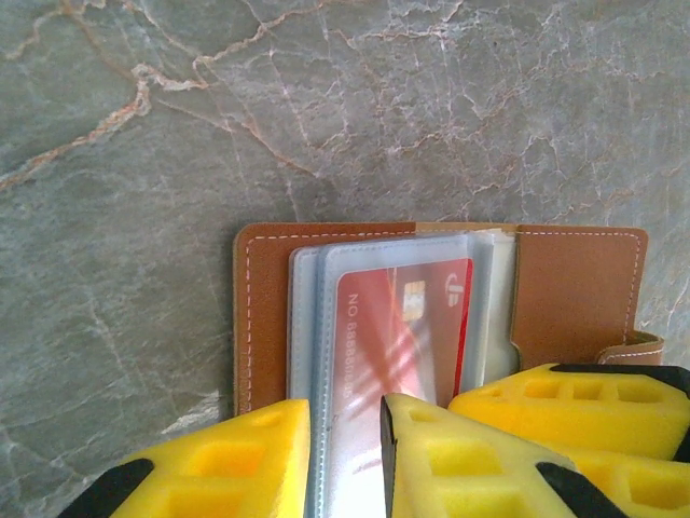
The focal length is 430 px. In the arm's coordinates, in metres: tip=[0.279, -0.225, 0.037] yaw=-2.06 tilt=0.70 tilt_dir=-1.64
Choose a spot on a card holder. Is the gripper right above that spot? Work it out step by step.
Card holder: pixel (571, 291)
Spot straight below the gripper: (316, 396)
Offset right in the picture: about 0.104 m
Offset up in the picture: about 0.010 m
Picture right, in the arm's axes = (cos(yaw), sin(yaw)) = (cos(-2.06), sin(-2.06)) = (-0.470, -0.883)
Picture up, in the arm's axes = (-sin(yaw), cos(yaw)) = (0.883, -0.470)
Move = offset right * picture right + offset up * picture up = 0.104 * (-0.470, -0.883) + 0.010 * (0.883, -0.470) = (-0.040, -0.097) m
New position = tip + move = (0.279, -0.225) + (-0.040, -0.097) = (0.239, -0.322) m
Distance to move = sqrt((-0.040)^2 + (-0.097)^2) = 0.105 m
Lined up (within 0.02 m)? 0.105 >= 0.02, so no
